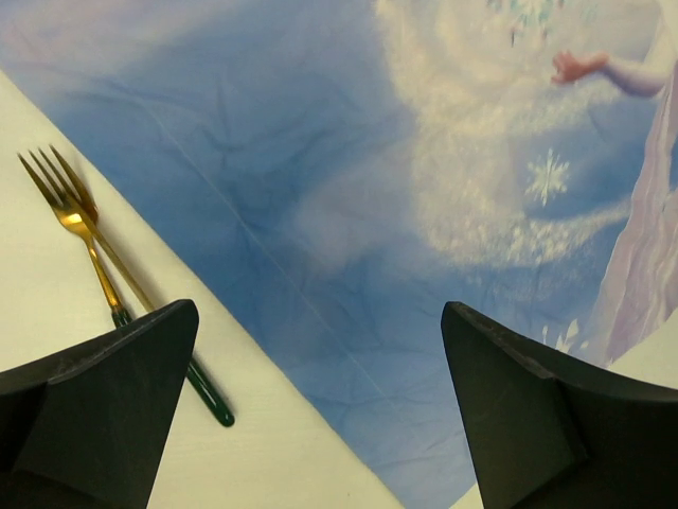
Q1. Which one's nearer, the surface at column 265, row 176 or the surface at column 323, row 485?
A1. the surface at column 265, row 176

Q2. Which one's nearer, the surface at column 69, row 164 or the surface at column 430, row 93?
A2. the surface at column 69, row 164

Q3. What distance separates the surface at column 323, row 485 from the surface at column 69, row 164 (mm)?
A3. 308 millimetres

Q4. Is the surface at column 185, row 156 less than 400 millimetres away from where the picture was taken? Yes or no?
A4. yes

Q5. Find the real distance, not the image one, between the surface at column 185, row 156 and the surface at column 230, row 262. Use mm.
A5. 76 millimetres

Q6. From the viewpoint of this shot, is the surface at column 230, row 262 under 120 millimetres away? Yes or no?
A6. no

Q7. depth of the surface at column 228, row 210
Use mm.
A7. 283 millimetres

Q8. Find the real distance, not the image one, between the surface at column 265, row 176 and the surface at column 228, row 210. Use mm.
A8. 34 millimetres

